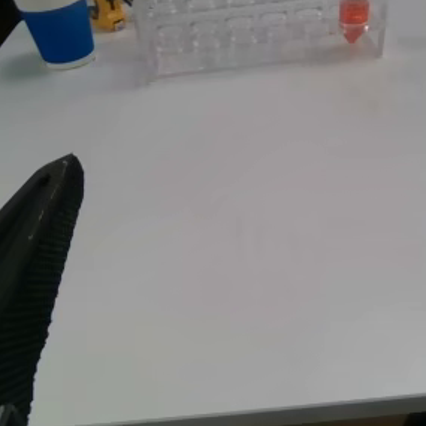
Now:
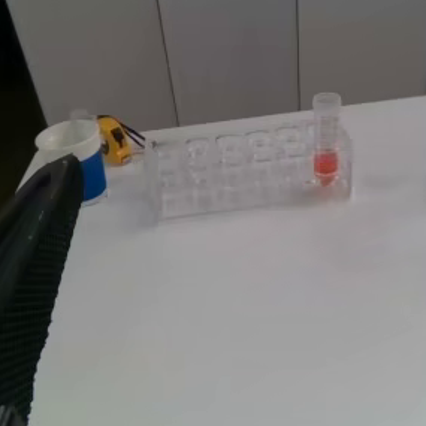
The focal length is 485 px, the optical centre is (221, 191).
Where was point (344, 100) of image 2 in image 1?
hidden
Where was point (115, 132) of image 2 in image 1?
out of view
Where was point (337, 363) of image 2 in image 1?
[363, 220]
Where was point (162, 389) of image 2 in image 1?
[143, 244]
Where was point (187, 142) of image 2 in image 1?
out of view
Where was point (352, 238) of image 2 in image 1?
[382, 95]
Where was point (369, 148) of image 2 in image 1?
[405, 11]
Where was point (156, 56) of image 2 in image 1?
out of view
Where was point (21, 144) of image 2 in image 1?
hidden
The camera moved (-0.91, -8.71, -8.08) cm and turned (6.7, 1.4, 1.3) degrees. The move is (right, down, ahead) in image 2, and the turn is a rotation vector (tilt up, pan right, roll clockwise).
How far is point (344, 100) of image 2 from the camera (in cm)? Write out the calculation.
Match in image 1: hidden, so can't triangulate
Estimated depth ≈ 143.7 cm
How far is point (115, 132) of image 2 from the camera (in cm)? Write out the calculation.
Match in image 1: out of view, so can't triangulate
Estimated depth ≈ 68.3 cm
